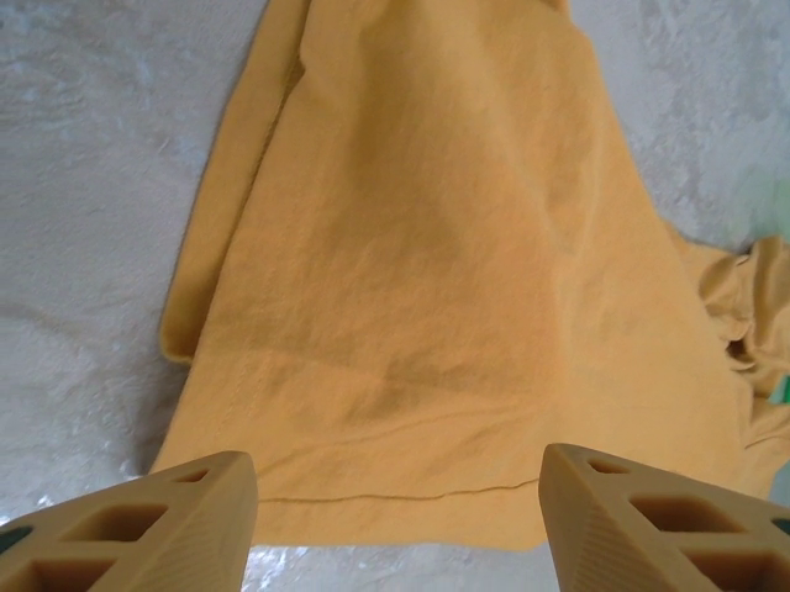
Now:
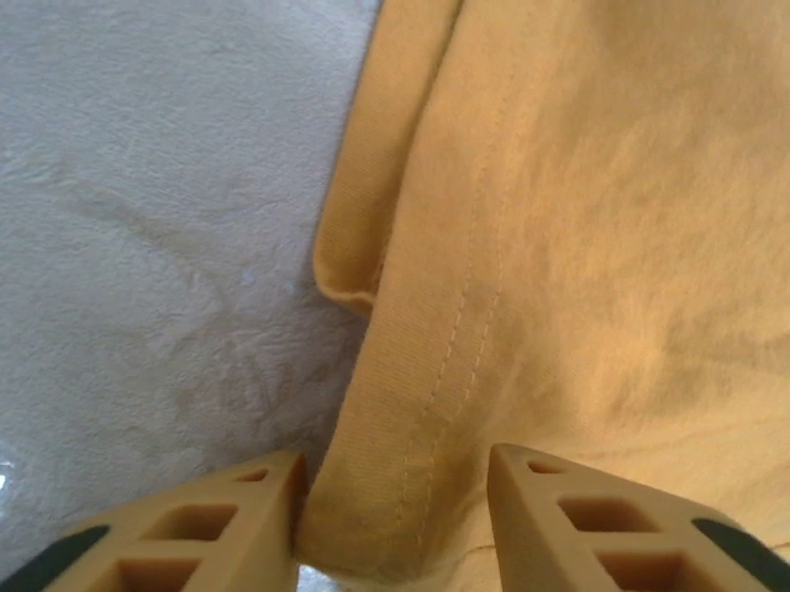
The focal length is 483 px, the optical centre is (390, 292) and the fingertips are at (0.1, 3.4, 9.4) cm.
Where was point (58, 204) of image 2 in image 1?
out of view
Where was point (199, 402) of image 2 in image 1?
[83, 425]
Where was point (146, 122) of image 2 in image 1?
[46, 258]
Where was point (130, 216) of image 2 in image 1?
[35, 315]
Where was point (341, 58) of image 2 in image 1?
[177, 207]
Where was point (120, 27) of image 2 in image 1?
[28, 203]
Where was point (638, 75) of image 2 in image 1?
[373, 211]
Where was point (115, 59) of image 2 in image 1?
[24, 223]
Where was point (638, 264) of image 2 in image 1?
[371, 326]
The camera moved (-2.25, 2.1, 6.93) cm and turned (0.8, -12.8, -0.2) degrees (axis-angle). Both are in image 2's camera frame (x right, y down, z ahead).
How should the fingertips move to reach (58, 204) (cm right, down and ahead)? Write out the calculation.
Same point in image 1: out of view, so can't triangulate
Depth by eye ≈ 7.7 cm
Right of the camera = (x − centre x) × depth ÷ focal length = (58 − 390) × 7.7 ÷ 483 = -5.3 cm
Down from the camera = (y − centre y) × depth ÷ focal length = (204 − 292) × 7.7 ÷ 483 = -1.4 cm
From the fingertips = (right, down, depth) − fingertips = (-5.3, -1.4, 7.7) − (0.1, 3.4, 9.4) = (-5.4, -4.8, -1.7) cm
Between the fingers? no
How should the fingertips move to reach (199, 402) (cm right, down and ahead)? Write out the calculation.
Same point in image 1: (83, 425)
Lens distortion: small, but the shift is too small to rely on once the turn is undone
Depth by eye ≈ 8.9 cm
Right of the camera = (x − centre x) × depth ÷ focal length = (199 − 390) × 8.9 ÷ 483 = -3.5 cm
Down from the camera = (y − centre y) × depth ÷ focal length = (402 − 292) × 8.9 ÷ 483 = 2.0 cm
From the fingertips = (right, down, depth) − fingertips = (-3.5, 2.0, 8.9) − (0.1, 3.4, 9.4) = (-3.6, -1.4, -0.5) cm
Between the fingers? maybe
